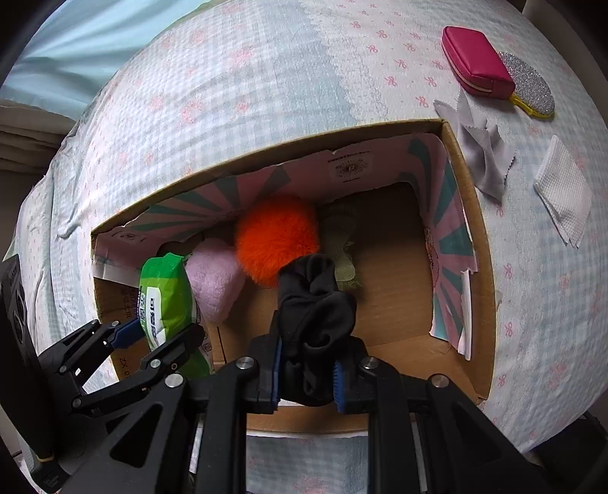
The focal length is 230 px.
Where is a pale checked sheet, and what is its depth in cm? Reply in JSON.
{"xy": [228, 95], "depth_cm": 23.4}
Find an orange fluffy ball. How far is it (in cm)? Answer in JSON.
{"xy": [276, 239], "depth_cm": 15.9}
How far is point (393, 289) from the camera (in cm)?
19.3
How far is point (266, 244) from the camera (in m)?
0.16
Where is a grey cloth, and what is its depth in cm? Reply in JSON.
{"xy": [481, 160], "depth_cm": 14.8}
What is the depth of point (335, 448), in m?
0.21
